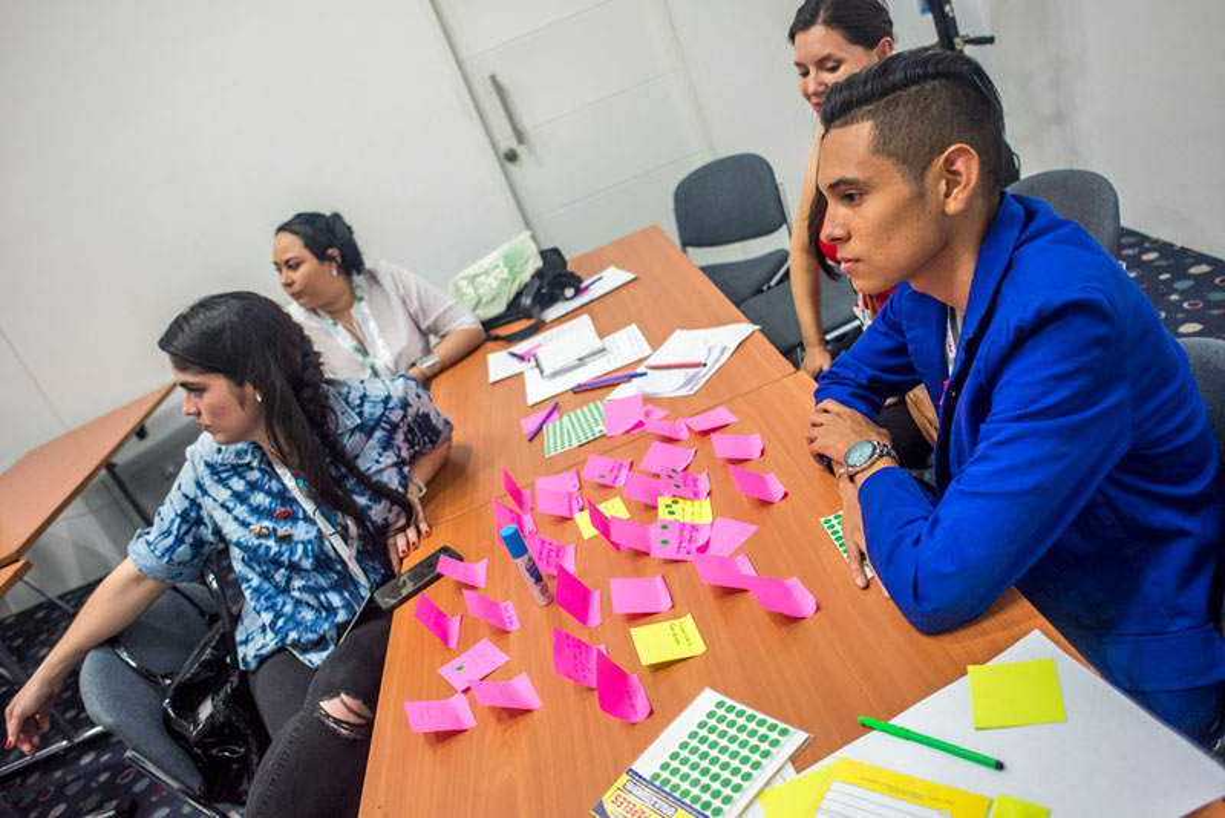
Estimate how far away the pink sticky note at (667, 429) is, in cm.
172.4
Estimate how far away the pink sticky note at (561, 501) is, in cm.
164.1
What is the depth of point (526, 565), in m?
1.355
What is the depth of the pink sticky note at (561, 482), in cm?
170.5
